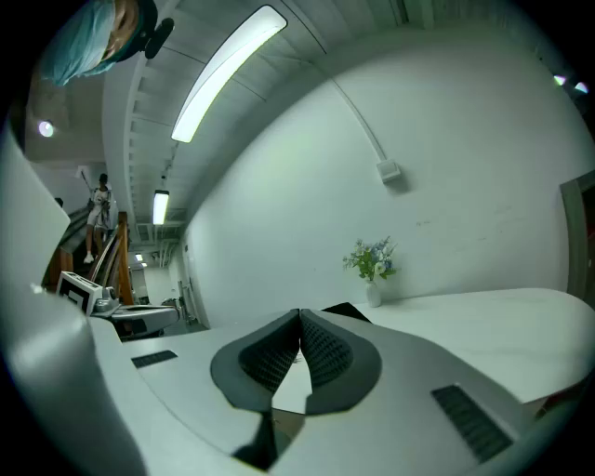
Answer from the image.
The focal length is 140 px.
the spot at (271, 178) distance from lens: 104 cm
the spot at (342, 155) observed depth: 71 cm
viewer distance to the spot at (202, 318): 262 cm
